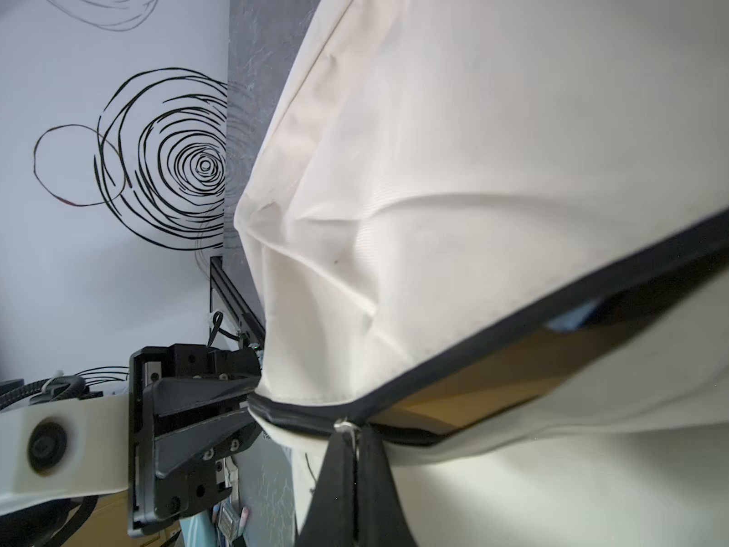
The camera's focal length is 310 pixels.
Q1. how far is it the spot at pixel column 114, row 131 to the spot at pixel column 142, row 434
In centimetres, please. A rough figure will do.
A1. About 53 cm.

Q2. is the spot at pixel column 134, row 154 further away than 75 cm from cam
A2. no

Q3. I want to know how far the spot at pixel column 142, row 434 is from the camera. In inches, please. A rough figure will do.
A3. 7 in from the camera.

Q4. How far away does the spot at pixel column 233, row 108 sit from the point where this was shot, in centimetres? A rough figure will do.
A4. Approximately 50 cm.

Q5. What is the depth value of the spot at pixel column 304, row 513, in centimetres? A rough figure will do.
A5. 29 cm, roughly.

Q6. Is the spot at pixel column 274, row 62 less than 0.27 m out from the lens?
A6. no

